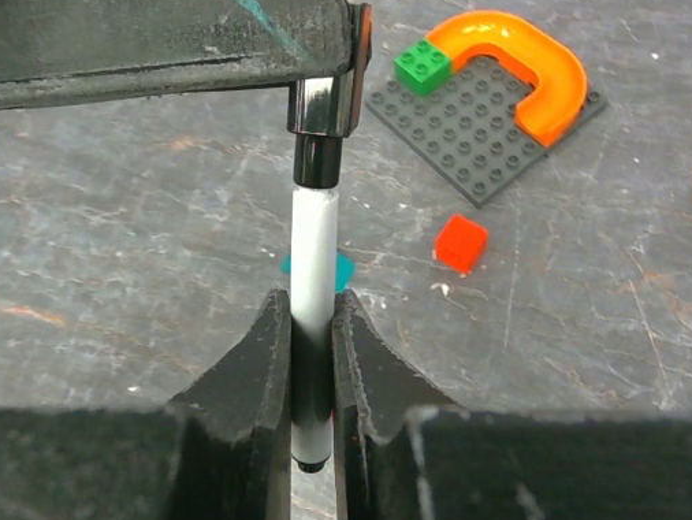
(1) Sorting detections by x descending, would the grey baseplate come before or after an object sitting exactly at the image centre?
A: before B: after
Solution: A: before
(2) Would turning the camera to the left make the grey baseplate drift toward the edge of the frame?
A: no B: yes
Solution: B: yes
